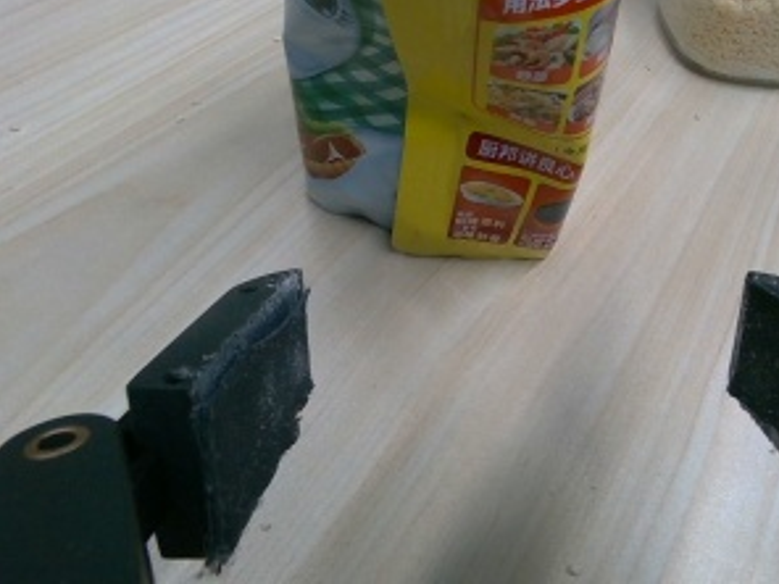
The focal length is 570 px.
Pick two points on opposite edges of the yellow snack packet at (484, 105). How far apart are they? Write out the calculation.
Real size ~ 6.8 cm
Edge pixels: (298, 105), (596, 105)
Size in pixels = 596 - 298 = 298 px
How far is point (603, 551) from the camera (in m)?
0.127
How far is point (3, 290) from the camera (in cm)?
14.8
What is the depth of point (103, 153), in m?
0.177
